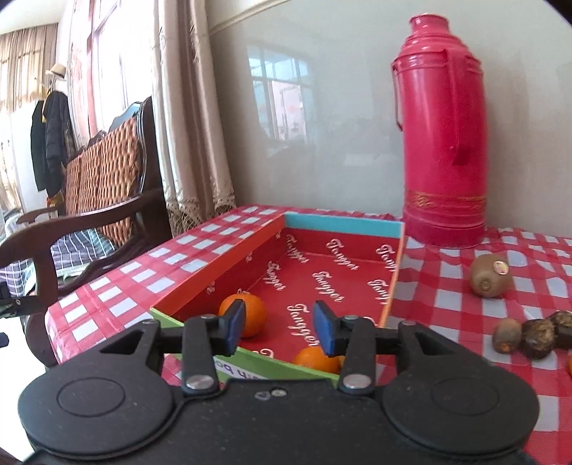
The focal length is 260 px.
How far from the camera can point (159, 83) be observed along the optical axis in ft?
1.861

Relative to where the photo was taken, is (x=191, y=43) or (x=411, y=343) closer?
(x=411, y=343)

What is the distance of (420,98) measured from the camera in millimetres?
287

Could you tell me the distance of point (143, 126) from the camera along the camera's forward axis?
0.695m

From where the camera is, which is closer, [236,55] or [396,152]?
[396,152]

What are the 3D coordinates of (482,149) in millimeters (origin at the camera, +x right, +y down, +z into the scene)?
(287, -132, 276)

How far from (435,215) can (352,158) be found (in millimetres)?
246

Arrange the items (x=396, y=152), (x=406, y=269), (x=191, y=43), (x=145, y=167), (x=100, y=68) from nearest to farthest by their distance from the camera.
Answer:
(x=406, y=269)
(x=396, y=152)
(x=191, y=43)
(x=145, y=167)
(x=100, y=68)

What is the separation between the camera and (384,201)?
0.516m

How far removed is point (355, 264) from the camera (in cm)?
32.9

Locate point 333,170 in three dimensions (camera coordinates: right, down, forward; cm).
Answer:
(11.7, -15.8, 56.0)

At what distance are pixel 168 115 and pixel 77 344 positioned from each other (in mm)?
568

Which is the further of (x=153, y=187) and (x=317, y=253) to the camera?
(x=153, y=187)

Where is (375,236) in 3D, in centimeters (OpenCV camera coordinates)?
(12.0, -0.8, 31.8)

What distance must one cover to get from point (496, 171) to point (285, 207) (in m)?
0.465

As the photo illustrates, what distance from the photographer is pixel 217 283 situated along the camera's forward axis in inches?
10.24

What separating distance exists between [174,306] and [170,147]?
0.537 meters

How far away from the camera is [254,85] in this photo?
58.6cm

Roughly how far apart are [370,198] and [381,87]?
23.4cm

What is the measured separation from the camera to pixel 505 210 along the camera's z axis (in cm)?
36.7

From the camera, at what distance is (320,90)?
0.503 meters

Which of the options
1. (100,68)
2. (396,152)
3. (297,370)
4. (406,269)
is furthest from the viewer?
(100,68)

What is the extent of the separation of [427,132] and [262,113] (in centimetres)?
42.3
